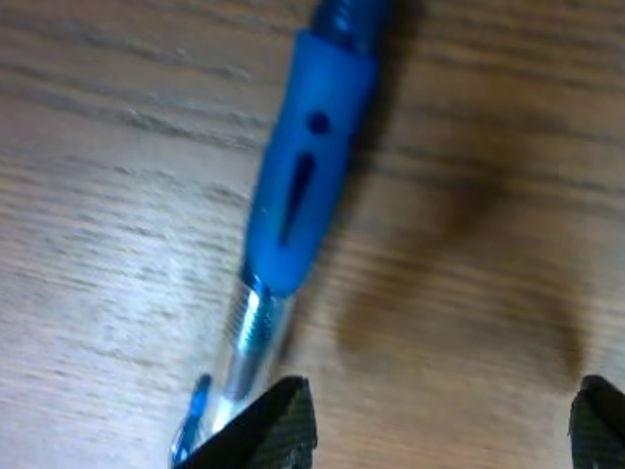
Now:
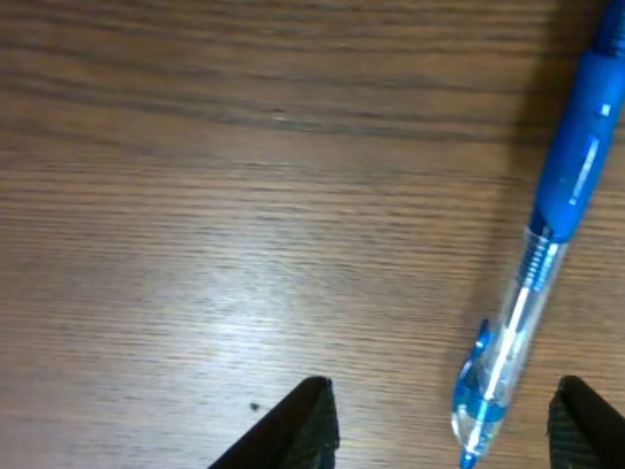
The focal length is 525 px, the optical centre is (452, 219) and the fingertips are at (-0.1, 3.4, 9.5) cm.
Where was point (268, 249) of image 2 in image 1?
out of view
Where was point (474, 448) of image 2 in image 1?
out of view
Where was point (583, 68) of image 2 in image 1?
[299, 55]
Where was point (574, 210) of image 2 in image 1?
[296, 257]
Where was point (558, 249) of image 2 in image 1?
[277, 303]
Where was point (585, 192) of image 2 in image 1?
[310, 235]
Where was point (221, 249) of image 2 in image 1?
out of view
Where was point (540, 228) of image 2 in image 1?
[248, 273]
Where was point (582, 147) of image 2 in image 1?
[296, 171]
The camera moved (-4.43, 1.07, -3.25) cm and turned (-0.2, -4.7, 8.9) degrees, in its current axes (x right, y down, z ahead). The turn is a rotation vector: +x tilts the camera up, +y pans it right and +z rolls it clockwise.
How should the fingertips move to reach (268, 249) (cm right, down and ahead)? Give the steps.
In image 1: out of view, so can't triangulate
Depth by eye ≈ 14.1 cm
Right of the camera = (x − centre x) × depth ÷ focal length = (268 − 452) × 14.1 ÷ 525 = -4.9 cm
Down from the camera = (y − centre y) × depth ÷ focal length = (249 − 219) × 14.1 ÷ 525 = 0.8 cm
Offset = (right, down, depth) − fingertips = (-4.9, 0.8, 14.1) − (-0.1, 3.4, 9.5) = (-4.8, -2.6, 4.6) cm
Between the fingers? no
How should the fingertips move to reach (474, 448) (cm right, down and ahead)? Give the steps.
In image 1: out of view, so can't triangulate
Depth by eye ≈ 15.7 cm
Right of the camera = (x − centre x) × depth ÷ focal length = (474 − 452) × 15.7 ÷ 525 = 0.7 cm
Down from the camera = (y − centre y) × depth ÷ focal length = (448 − 219) × 15.7 ÷ 525 = 6.8 cm
Offset = (right, down, depth) − fingertips = (0.7, 6.8, 15.7) − (-0.1, 3.4, 9.5) = (0.8, 3.4, 6.2) cm
Between the fingers? no
